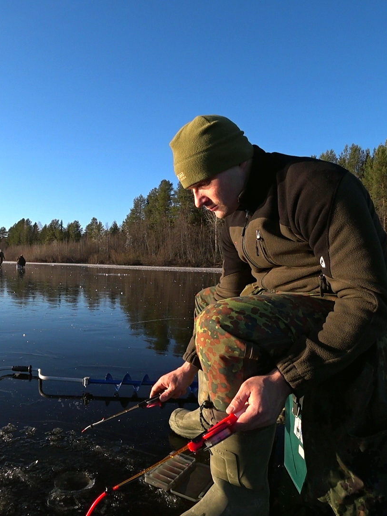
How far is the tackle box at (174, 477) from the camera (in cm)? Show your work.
Edge pixels: (147, 473), (204, 495)
Real size: about 28.7 cm
Size in the image = sqrt((204 - 147)^2 + (495 - 473)^2) = 61 px
Focal length: about 420 px
Distance from the camera = focal length * real size / size in the image = 420 * 28.7 / 61 = 197.6 cm
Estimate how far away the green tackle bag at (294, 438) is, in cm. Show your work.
Edge pixels: (289, 394), (300, 494)
Real size: about 39.1 cm
Size in the image = sqrt((300 - 289)^2 + (494 - 394)^2) = 101 px
Distance from the camera = focal length * real size / size in the image = 420 * 39.1 / 101 = 162.6 cm
